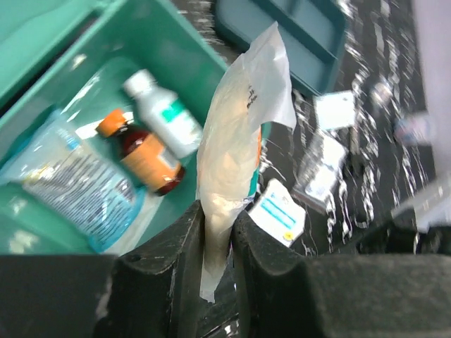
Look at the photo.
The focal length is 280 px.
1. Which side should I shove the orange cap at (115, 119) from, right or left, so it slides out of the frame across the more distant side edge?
Left.
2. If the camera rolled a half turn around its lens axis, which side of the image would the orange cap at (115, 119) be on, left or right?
Right.
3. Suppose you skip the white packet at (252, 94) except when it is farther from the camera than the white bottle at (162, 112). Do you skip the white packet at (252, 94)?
Yes.
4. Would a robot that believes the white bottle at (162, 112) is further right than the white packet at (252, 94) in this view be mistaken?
Yes.
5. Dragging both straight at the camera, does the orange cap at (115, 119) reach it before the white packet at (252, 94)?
No.
